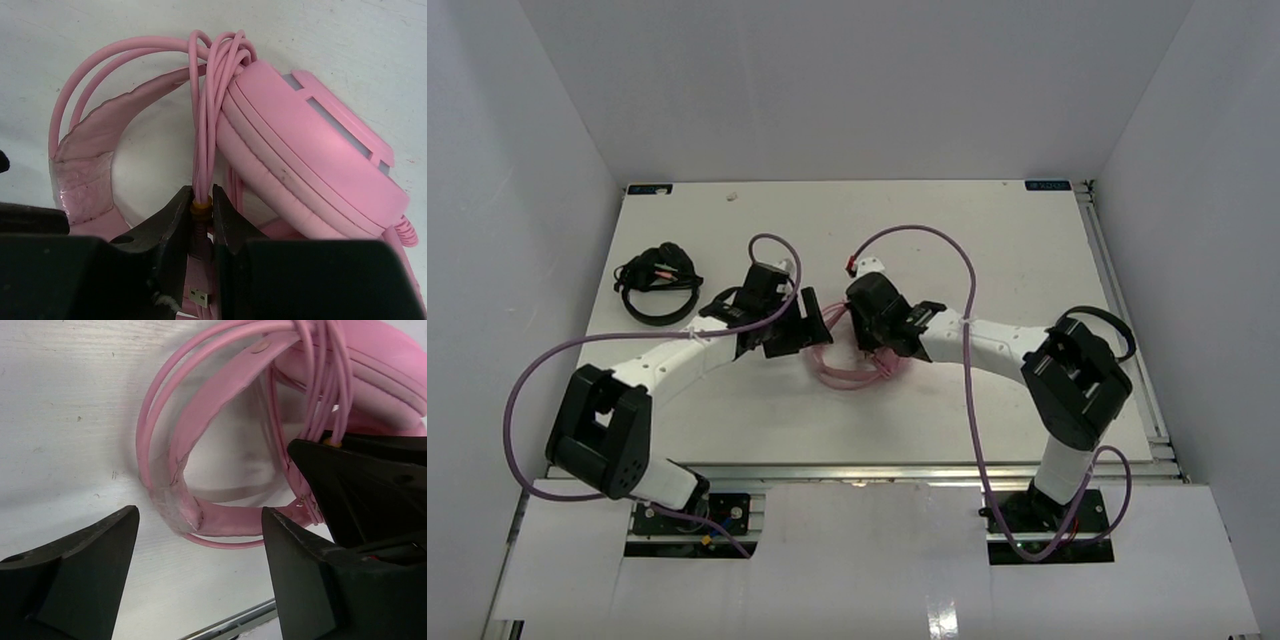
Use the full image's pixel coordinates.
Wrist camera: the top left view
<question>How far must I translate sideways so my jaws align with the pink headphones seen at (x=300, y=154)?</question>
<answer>Right 4.0 cm.</answer>
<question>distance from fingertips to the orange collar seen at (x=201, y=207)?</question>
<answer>2.5 cm.</answer>
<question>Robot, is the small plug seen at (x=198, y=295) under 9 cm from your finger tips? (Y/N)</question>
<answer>Y.</answer>
